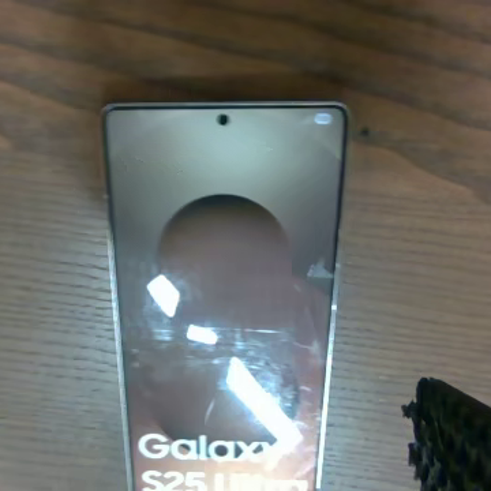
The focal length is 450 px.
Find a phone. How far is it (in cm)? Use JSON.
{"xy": [224, 175], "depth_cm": 14.1}
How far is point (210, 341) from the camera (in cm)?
15.9
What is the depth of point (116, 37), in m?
0.138
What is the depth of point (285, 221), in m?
0.145
